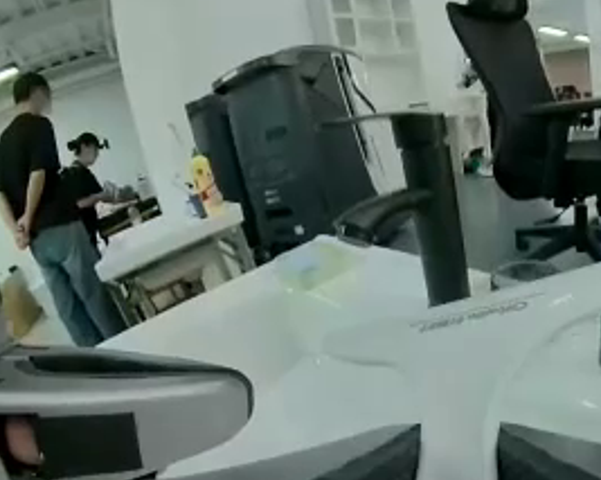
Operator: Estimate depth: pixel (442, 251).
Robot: Roughly 26.2 centimetres.
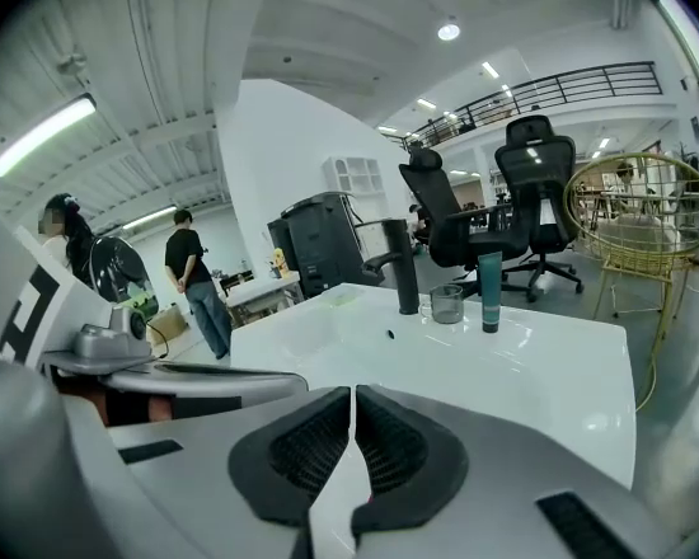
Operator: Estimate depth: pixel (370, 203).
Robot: Roughly 327.0 centimetres.
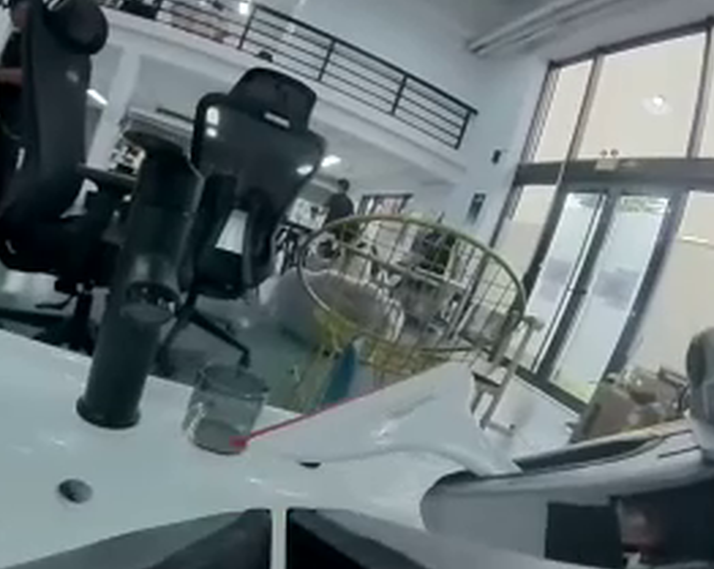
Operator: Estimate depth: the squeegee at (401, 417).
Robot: Roughly 16.7 centimetres.
